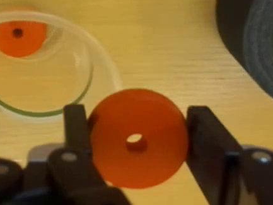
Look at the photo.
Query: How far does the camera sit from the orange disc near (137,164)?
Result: Looks like 16.8 cm.
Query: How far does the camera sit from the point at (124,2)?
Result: Looks like 31.0 cm.
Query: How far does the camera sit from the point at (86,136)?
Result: Looks like 14.1 cm.
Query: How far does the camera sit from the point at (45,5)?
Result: Looks like 29.9 cm.
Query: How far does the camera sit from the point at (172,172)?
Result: Looks like 17.1 cm.
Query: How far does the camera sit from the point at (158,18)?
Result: Looks like 32.1 cm.
